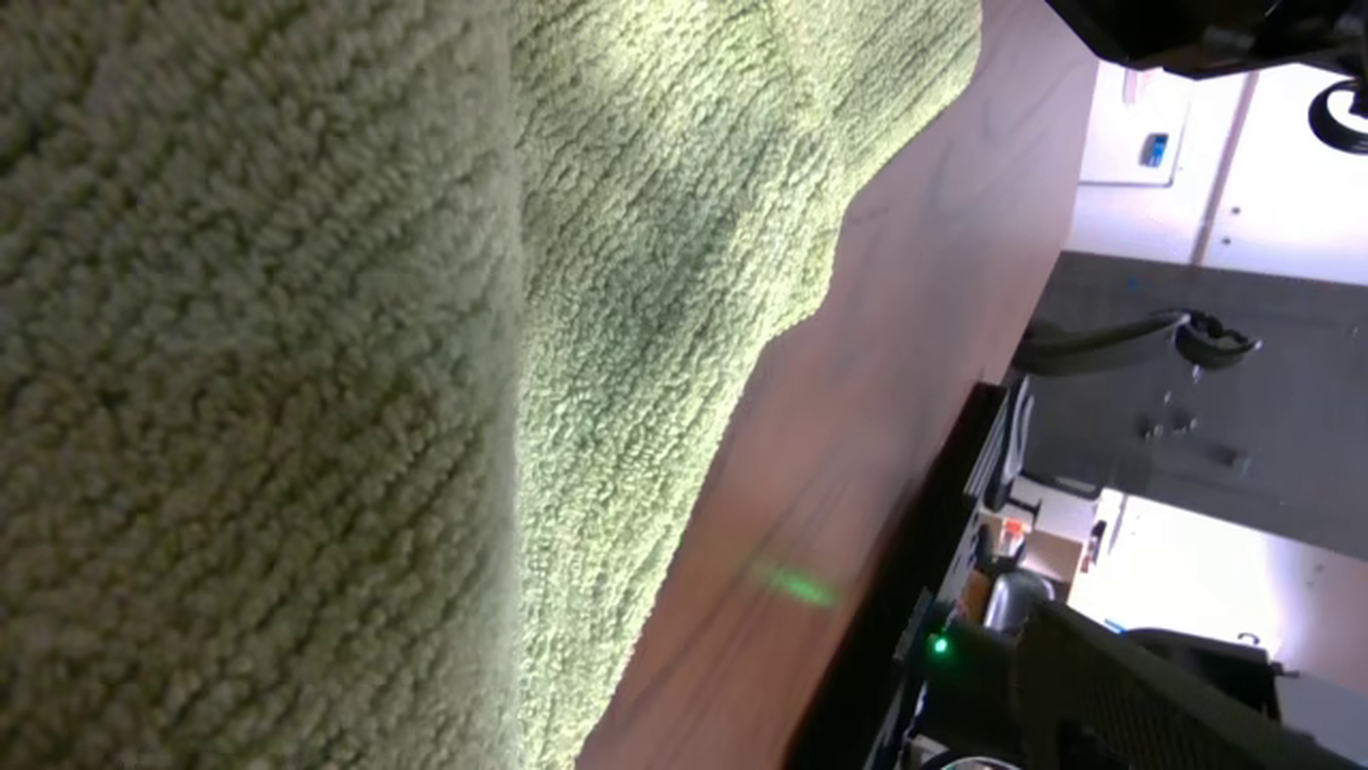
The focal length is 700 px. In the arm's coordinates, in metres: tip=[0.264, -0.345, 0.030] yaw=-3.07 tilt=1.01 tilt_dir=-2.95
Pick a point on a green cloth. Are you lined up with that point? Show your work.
Green cloth: at (420, 236)
Going straight down, the gripper lands at: (494, 547)
Error right in the picture: about -0.013 m
Error up in the picture: about 0.053 m
Picture right, in the arm's axes = (cos(yaw), sin(yaw)) = (cos(-3.07), sin(-3.07)) = (-0.997, -0.072)
Picture up, in the arm's axes = (-sin(yaw), cos(yaw)) = (0.072, -0.997)
Move = error right * picture right + error up * picture up = -0.013 * (-0.997, -0.072) + 0.053 * (0.072, -0.997) = (0.017, -0.052) m
New position = tip + move = (0.264, -0.345) + (0.017, -0.052) = (0.281, -0.397) m
Length of the move = sqrt(0.017^2 + (-0.052)^2) = 0.055 m
Lined up (within 0.02 m)? 0.055 >= 0.02, so no
